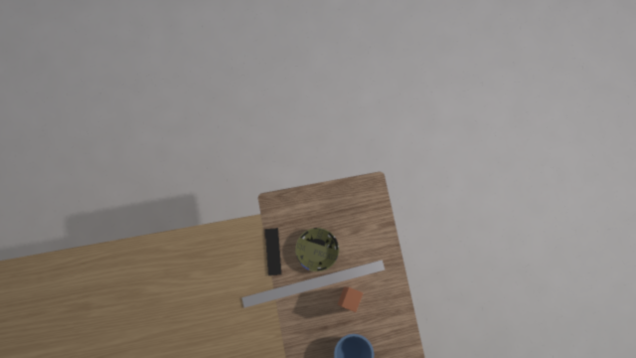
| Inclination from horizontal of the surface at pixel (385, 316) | 0 degrees |
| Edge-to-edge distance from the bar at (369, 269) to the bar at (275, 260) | 0.022 metres |
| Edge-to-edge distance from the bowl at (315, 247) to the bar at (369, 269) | 0.020 metres |
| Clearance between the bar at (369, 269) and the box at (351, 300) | 0.011 metres |
